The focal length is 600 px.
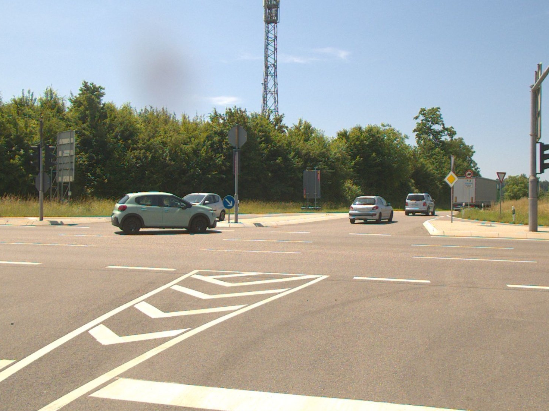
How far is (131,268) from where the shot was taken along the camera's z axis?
1285cm

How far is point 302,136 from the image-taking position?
76.7 m

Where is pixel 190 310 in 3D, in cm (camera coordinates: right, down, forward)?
(-115, 137, 821)

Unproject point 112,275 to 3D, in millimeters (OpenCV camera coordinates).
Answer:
(-3150, 1306, 11716)

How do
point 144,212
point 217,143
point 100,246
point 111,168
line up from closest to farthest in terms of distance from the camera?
1. point 100,246
2. point 144,212
3. point 111,168
4. point 217,143

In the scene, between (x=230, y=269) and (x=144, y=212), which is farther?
(x=144, y=212)

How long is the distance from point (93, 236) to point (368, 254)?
402 inches

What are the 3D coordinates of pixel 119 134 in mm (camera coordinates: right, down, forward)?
(-14905, -6522, 57990)

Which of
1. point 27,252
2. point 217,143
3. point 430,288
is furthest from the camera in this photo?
point 217,143

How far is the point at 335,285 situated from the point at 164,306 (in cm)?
357

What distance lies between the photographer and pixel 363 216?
3130 centimetres

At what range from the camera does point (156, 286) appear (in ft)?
34.3

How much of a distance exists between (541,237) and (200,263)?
14.1m

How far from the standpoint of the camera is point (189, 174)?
189 ft

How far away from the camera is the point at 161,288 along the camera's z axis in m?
10.2

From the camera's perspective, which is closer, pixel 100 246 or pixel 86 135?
pixel 100 246

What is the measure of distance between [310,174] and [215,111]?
50.0 ft

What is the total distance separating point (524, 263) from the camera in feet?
48.4

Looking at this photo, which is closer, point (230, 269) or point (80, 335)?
point (80, 335)

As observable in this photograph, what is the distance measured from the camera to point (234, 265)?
1343cm

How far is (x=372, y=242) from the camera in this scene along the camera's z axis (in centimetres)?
1971

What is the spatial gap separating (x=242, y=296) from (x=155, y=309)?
175 centimetres

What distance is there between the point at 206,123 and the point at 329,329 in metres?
56.7
